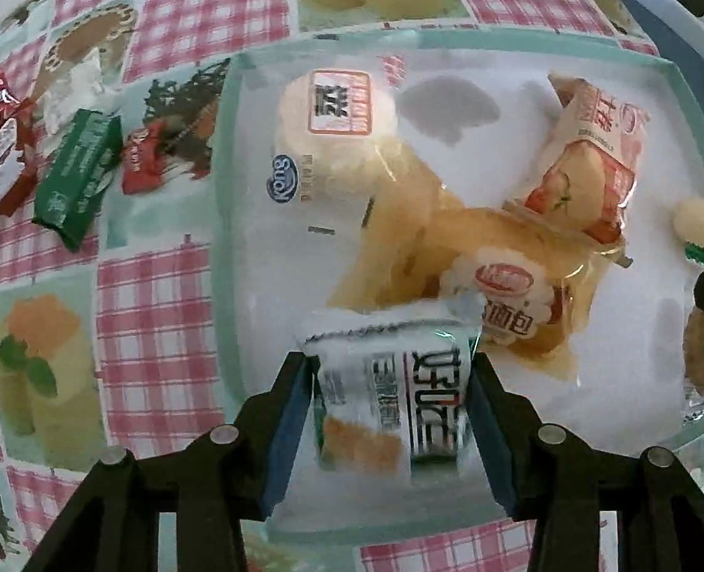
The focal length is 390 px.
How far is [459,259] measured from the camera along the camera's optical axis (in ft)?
0.41

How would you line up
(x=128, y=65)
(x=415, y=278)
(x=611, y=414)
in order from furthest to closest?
(x=128, y=65), (x=611, y=414), (x=415, y=278)

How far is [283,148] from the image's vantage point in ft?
0.46

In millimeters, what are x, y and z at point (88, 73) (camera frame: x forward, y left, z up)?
(186, 185, 140)

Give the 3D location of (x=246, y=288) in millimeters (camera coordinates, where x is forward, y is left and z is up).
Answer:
(171, 48, -1)

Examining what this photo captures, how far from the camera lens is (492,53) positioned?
0.589ft

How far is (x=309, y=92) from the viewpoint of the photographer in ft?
0.46

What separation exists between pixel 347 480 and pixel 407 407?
0.245ft

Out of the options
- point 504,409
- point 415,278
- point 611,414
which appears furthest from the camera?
point 611,414

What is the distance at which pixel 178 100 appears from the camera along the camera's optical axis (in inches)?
7.79

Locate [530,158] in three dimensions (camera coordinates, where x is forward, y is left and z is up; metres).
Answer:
(0.179, -0.094, 0.067)

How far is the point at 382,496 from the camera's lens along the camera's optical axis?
0.504ft

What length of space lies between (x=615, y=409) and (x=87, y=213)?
0.30 metres

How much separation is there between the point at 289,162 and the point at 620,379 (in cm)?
18.7

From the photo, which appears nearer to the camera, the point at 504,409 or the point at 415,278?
the point at 504,409

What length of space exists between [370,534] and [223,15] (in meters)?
0.31

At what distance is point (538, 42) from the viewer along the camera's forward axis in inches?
6.68

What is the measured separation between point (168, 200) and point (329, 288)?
101 millimetres

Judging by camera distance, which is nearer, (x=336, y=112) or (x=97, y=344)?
(x=336, y=112)

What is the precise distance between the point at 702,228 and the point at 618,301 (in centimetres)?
7.0

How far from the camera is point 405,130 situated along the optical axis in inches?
7.25

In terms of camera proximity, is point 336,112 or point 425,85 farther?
point 425,85

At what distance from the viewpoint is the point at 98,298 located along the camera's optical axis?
179 millimetres
